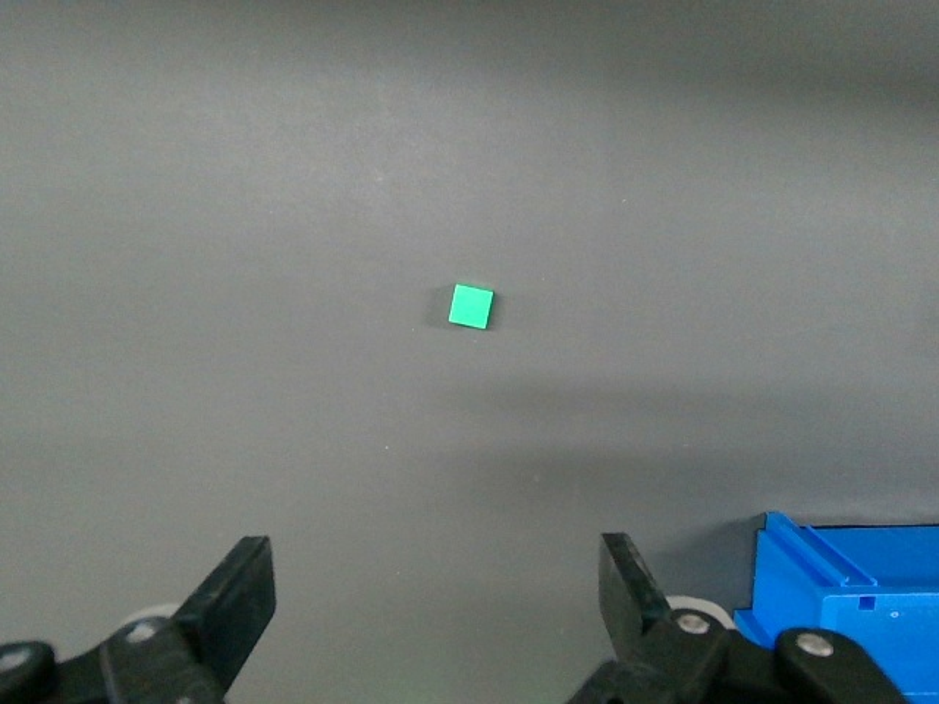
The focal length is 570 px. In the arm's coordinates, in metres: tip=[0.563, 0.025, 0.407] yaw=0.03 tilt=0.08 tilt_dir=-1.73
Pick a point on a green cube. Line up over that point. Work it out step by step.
Green cube: pixel (471, 307)
Going straight down, the gripper lands at: (469, 353)
Error right in the image ≈ 0.003 m
Error up in the image ≈ 0.048 m
Image right, in the arm's axes = (cos(yaw), sin(yaw)) = (cos(0.03), sin(0.03)) = (1.000, 0.030)
Image up, in the arm's axes = (-sin(yaw), cos(yaw)) = (-0.030, 1.000)
Move = error right · image right + error up · image up = 0.003 · (1.000, 0.030) + 0.048 · (-0.030, 1.000) = (0.002, 0.048) m
Target = tip + move = (0.563, 0.025) + (0.002, 0.048) = (0.565, 0.073) m
Distance to move = √(0.002² + 0.048²) = 0.048 m
Lined up already (within 0.02 m)? 0.048 ≥ 0.02, so no
